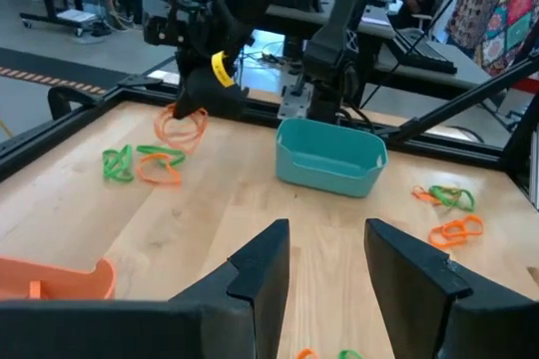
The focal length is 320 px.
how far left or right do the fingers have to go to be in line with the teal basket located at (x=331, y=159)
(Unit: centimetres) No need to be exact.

It's 4 centimetres to the right.

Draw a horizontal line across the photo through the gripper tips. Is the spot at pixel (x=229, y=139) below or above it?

In the photo, the spot at pixel (x=229, y=139) is above the gripper tips.

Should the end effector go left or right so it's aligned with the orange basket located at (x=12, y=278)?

Pretty sure it's left.

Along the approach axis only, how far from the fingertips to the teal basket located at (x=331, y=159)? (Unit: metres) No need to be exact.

Something like 0.40 metres.

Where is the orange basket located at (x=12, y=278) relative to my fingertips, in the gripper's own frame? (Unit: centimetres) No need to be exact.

The gripper should go 23 centimetres to the left, 10 centimetres down and 11 centimetres forward.

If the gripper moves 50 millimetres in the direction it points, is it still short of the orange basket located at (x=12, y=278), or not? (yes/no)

Yes

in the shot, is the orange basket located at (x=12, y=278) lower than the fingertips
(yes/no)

Yes.

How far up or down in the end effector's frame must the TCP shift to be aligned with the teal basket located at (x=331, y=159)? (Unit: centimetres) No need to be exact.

The gripper's vertical error to the teal basket located at (x=331, y=159), expressed in its own frame, is 8 centimetres down.

